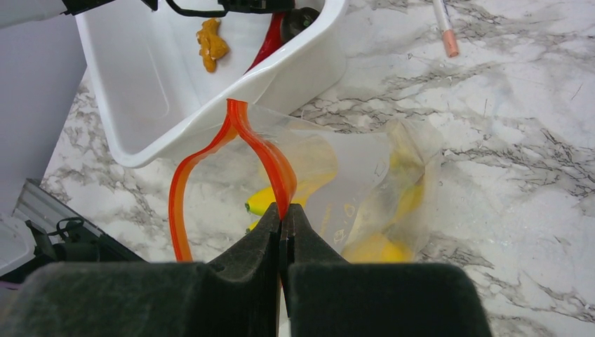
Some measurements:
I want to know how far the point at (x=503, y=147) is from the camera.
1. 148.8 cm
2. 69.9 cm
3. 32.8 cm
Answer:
3
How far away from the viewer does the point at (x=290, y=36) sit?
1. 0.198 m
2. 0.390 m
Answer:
2
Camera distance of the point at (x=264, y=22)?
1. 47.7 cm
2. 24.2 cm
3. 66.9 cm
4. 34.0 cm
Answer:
1
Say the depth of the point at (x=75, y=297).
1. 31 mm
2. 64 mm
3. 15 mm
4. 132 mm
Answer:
1
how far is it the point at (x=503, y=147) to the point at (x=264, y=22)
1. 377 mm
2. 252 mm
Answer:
1
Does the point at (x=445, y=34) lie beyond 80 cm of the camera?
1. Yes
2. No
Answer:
2
